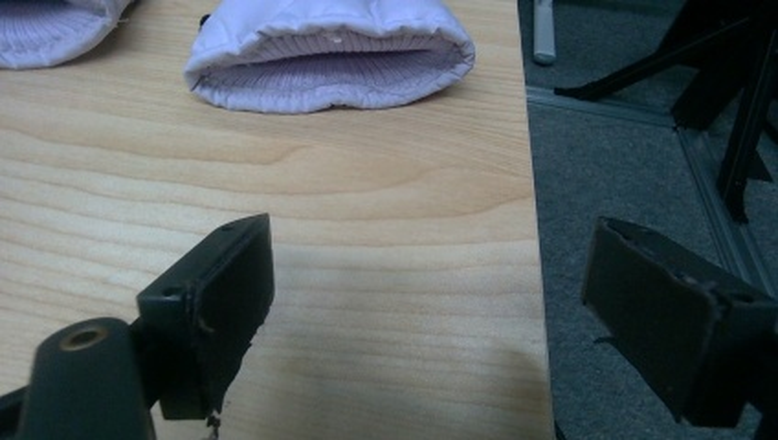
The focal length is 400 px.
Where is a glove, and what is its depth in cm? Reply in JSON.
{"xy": [292, 55], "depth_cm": 15.3}
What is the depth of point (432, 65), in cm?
16.6
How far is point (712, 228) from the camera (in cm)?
96.5
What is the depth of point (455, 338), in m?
0.114
